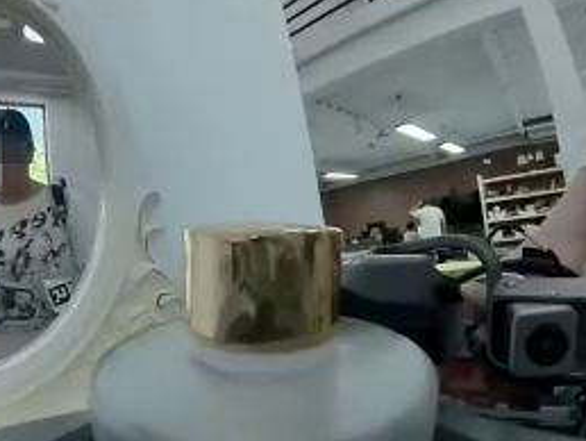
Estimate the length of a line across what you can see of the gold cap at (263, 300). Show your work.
True size ≈ 3.1 cm
Edge pixels: (263, 226), (263, 346)
Size in the image = 346 - 226 = 120 px
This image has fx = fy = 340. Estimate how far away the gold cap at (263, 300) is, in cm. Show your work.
Distance = focal length * true size / size in the image = 340 * 3.1 / 120 = 8.8 cm
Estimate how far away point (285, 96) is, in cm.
95.5
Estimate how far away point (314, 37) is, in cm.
286.7
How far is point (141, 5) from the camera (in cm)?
59.0
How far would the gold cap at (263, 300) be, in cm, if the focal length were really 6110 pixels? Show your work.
Distance = focal length * true size / size in the image = 6110 * 3.1 / 120 = 157.8 cm
